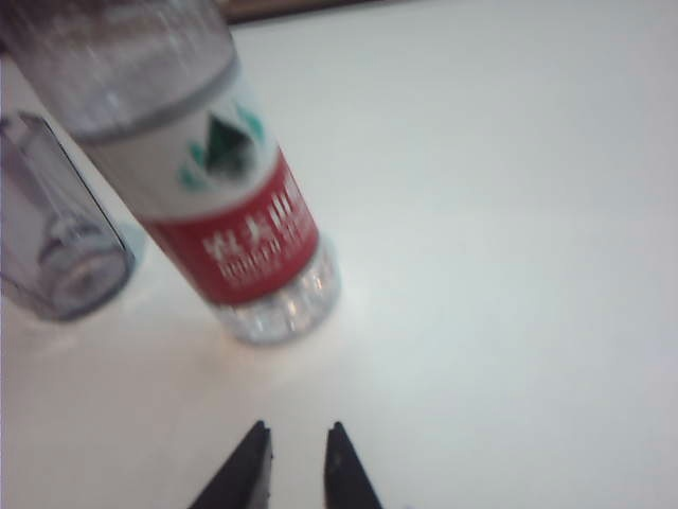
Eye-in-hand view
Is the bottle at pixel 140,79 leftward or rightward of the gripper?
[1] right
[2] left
[2]
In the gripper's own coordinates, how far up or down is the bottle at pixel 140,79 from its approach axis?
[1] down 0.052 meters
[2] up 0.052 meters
[2]
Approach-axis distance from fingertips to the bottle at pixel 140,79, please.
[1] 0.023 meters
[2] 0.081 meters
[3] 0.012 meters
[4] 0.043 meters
[2]
